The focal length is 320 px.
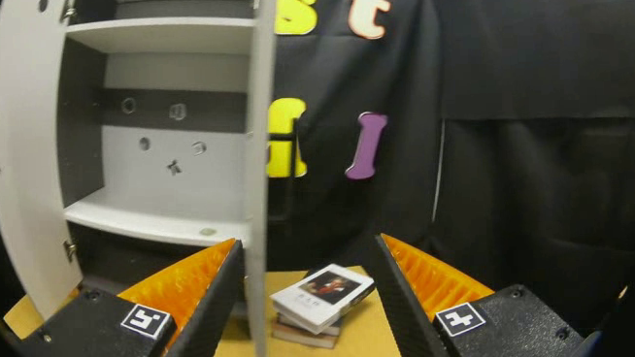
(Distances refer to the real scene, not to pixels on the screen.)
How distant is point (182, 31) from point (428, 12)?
1065 mm

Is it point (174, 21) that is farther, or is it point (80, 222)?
point (80, 222)

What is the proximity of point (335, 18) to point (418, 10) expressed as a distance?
0.400m

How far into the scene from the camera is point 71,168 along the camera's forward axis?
591mm

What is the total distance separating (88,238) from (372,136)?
1.016 metres

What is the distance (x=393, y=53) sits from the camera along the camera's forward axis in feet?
3.522

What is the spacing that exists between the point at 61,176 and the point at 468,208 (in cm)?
125.5

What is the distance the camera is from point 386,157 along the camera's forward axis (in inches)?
45.11

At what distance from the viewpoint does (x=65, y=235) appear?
0.561 meters

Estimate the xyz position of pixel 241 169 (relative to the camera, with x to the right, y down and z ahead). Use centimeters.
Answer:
(-20.4, -2.4, 81.0)

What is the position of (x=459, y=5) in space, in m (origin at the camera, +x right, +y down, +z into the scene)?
(0.597, -0.755, 0.957)

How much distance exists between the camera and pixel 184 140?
0.768m

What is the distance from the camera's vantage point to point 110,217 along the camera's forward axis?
616 millimetres

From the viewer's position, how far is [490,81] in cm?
89.1

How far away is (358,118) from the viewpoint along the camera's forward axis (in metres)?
1.091

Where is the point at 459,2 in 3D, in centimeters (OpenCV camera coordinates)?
(59.8, -76.9, 95.2)

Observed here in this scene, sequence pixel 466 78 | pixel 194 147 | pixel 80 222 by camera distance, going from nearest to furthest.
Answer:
pixel 80 222 → pixel 194 147 → pixel 466 78

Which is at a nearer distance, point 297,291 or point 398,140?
point 297,291

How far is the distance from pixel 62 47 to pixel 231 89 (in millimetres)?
468

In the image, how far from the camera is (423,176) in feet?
3.842

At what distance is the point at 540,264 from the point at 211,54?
1207 mm

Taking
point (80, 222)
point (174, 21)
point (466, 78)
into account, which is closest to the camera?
point (174, 21)

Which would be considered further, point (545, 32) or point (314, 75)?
point (314, 75)
